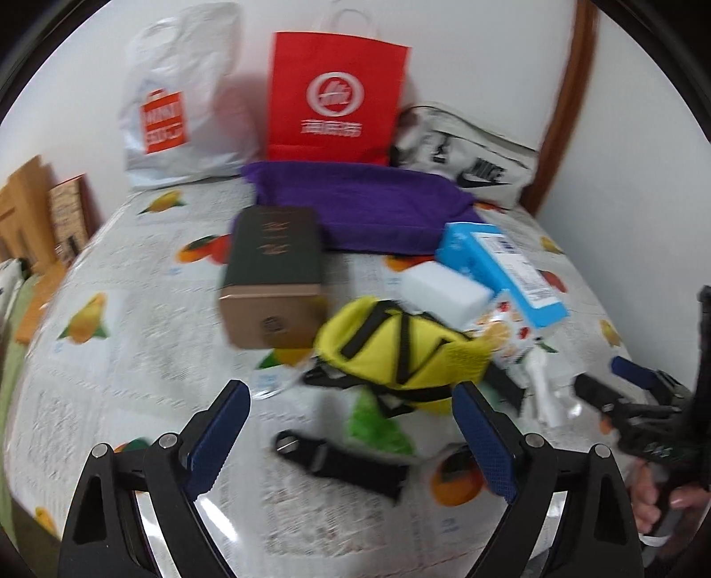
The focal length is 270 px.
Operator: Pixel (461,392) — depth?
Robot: Around 101 mm
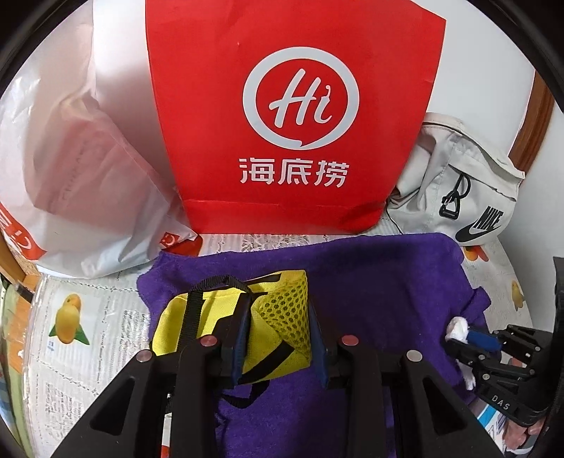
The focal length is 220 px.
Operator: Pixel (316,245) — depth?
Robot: Around 203 mm
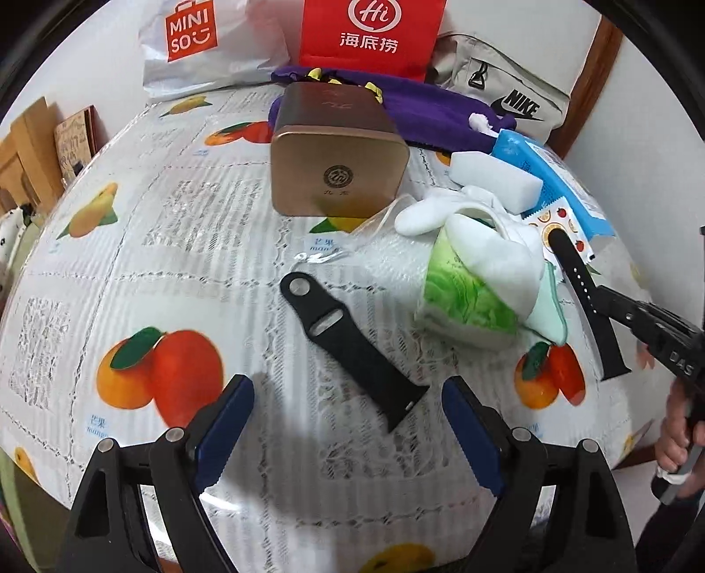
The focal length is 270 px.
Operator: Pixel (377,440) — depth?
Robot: Around 110 mm
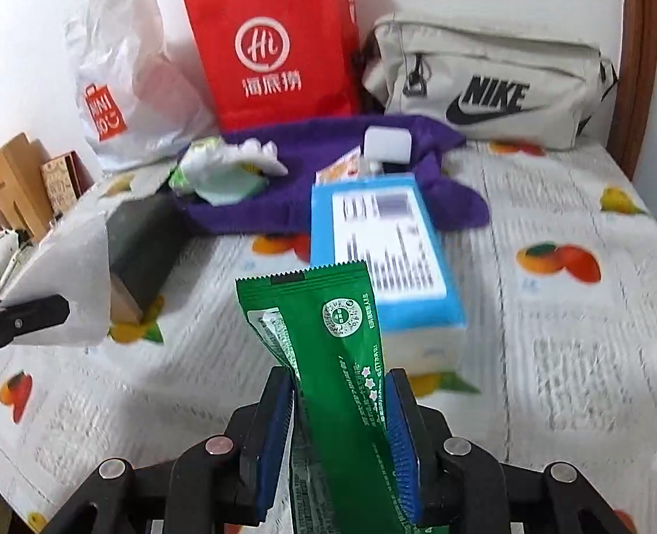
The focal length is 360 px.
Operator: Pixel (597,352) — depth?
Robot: Around 206 mm
